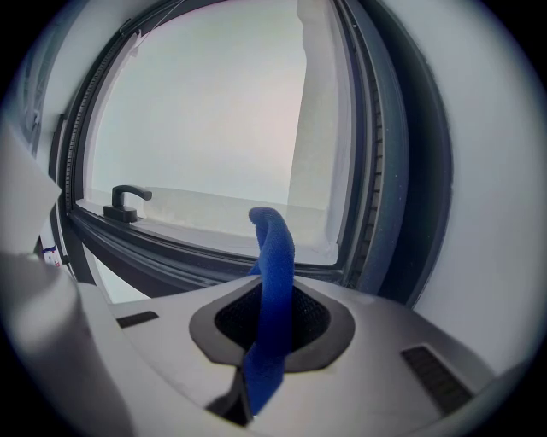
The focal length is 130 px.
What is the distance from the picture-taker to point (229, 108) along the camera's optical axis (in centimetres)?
14.6

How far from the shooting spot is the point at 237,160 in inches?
6.25

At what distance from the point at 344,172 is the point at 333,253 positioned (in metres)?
0.092

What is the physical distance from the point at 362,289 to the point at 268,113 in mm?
224

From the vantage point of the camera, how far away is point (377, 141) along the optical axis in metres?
0.085

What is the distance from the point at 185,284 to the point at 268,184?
0.150 meters

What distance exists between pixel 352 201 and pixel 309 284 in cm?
8.8

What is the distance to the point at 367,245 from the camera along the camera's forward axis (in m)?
0.092

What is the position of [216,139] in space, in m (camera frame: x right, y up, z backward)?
(-0.082, 0.104, -0.155)

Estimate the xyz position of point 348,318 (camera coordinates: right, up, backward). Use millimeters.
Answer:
(35, -50, -47)

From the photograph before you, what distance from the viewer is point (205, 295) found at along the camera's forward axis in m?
0.064

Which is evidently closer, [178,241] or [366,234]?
[366,234]

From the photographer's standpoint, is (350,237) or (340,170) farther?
(340,170)

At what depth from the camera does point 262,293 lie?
0.266ft

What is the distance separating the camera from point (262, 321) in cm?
7.6

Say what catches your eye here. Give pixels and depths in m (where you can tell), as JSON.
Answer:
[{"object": "blue cloth", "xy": [275, 256], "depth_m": 0.087}, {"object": "handle", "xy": [120, 197]}]

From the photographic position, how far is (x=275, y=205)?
167 millimetres

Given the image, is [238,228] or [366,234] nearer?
[366,234]
